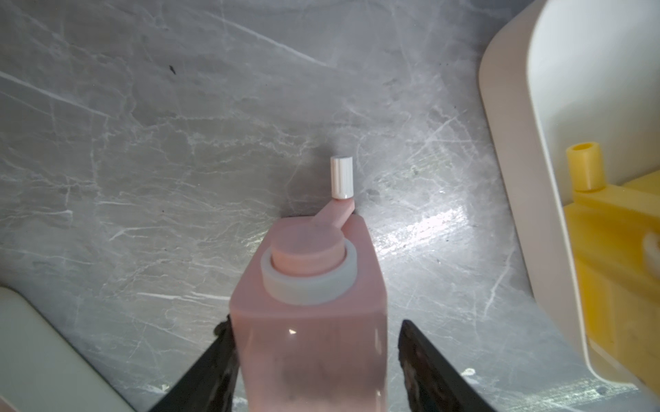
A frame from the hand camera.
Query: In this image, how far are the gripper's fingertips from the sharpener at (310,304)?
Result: 31 mm
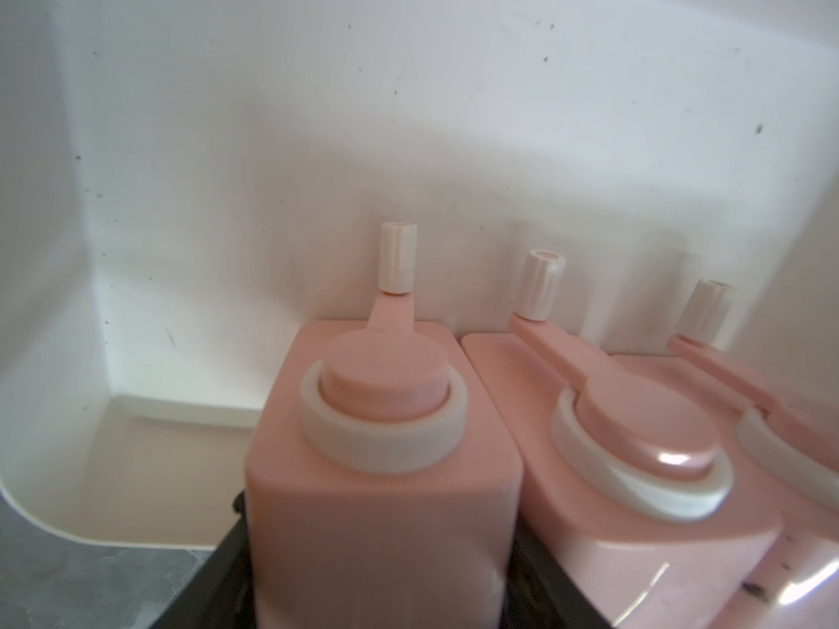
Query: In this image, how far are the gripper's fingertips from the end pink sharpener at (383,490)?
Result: 39 mm
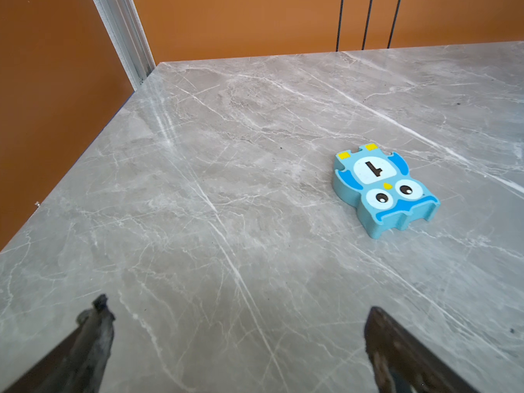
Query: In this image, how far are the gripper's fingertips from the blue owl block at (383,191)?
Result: 145 mm
